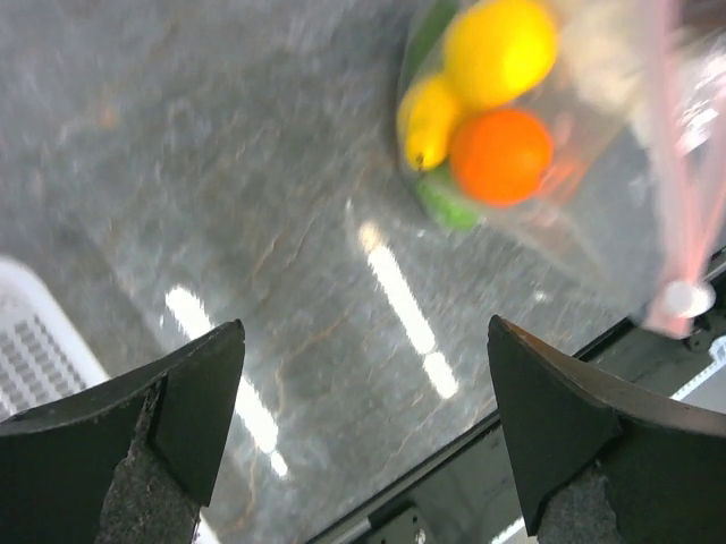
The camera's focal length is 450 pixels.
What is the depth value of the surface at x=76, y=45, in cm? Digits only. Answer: 36.0
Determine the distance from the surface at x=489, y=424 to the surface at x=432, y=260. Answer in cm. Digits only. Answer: 20.1
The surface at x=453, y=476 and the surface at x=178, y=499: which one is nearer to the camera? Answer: surface at x=178, y=499
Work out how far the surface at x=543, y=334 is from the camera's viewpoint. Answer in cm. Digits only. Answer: 51.5
